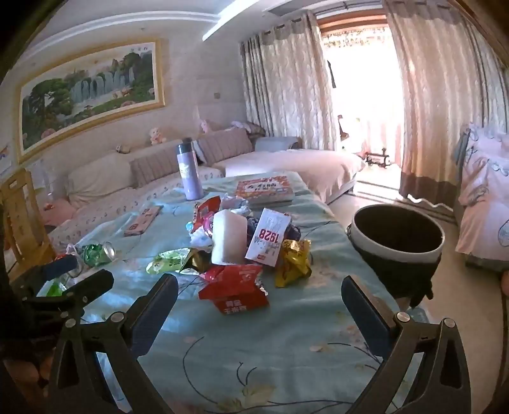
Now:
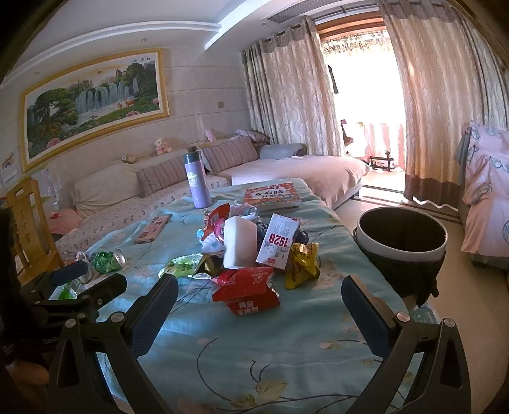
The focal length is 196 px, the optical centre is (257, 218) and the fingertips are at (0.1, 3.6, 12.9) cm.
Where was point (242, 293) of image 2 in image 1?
[230, 291]
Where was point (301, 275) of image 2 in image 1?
[292, 273]
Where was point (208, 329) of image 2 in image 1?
[195, 327]
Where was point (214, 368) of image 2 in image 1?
[200, 368]
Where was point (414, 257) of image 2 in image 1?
[409, 258]
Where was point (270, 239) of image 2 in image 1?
[260, 234]
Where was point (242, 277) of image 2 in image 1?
[230, 273]
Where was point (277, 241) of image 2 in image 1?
[268, 237]
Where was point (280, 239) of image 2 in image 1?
[270, 234]
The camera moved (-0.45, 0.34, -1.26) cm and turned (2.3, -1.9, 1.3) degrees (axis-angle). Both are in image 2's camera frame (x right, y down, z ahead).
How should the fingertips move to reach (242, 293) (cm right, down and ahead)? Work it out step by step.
In image 1: (230, 291)
Lens distortion: small
With the camera's turn undone = (230, 291) rotated by (-2.3, 1.9, -1.3) degrees = (238, 300)
Parallax in y = 300 − 293 = 7 px, too small to triangulate
Depth ≈ 21.6 cm
Right of the camera ≈ -1.8 cm
Down from the camera ≈ 8.7 cm
From the fingertips = (right, down, depth) − fingertips = (-1.8, 8.7, 21.6) − (0.1, 3.6, 12.9) = (-1.9, 5.1, 8.7) cm
Between the fingers? no
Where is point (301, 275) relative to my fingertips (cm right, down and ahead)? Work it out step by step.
In image 1: (292, 273)
Lens distortion: small
With the camera's turn undone = (292, 273) rotated by (-2.3, 1.9, -1.3) degrees = (301, 281)
Parallax in y = 281 − 275 = 6 px, too small to triangulate
Depth ≈ 26.2 cm
Right of the camera ≈ 6.1 cm
Down from the camera ≈ 7.9 cm
From the fingertips = (right, down, depth) − fingertips = (6.1, 7.9, 26.2) − (0.1, 3.6, 12.9) = (6.0, 4.3, 13.3) cm
Between the fingers? no
